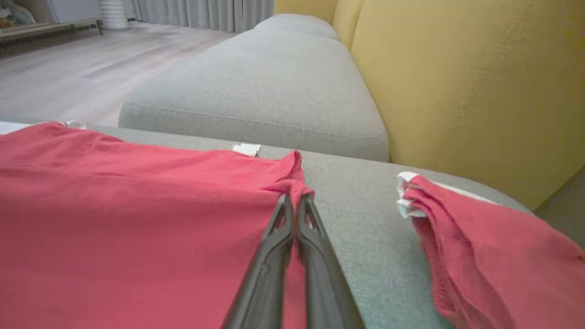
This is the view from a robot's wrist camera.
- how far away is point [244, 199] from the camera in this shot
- 15.6 cm.
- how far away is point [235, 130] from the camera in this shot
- 40.3 cm.
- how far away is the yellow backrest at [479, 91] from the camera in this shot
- 32.3 cm.
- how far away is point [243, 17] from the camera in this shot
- 289.6 cm.
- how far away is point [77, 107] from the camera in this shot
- 103.7 cm.
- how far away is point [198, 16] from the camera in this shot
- 291.5 cm.
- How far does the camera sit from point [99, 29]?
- 217.7 cm.
